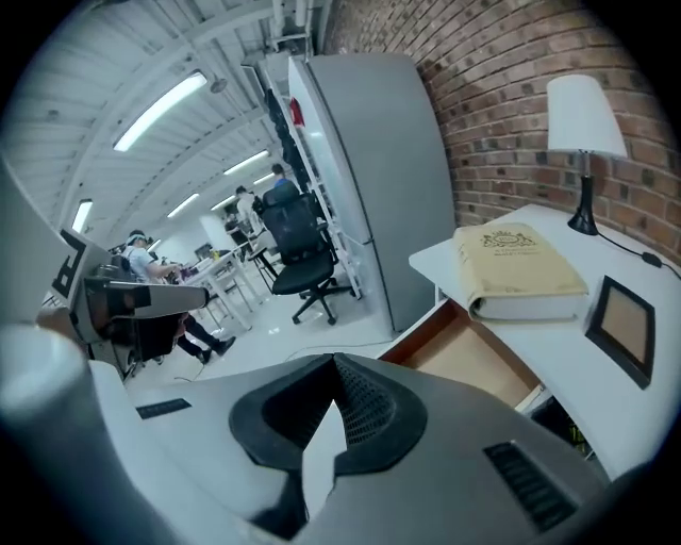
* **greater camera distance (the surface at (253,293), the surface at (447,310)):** surface at (253,293)
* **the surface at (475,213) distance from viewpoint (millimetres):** 645
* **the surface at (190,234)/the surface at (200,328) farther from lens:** surface at (190,234)
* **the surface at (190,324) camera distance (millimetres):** 1094
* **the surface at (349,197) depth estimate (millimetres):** 601
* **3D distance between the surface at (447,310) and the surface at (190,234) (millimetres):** 5313
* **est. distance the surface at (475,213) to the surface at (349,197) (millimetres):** 654
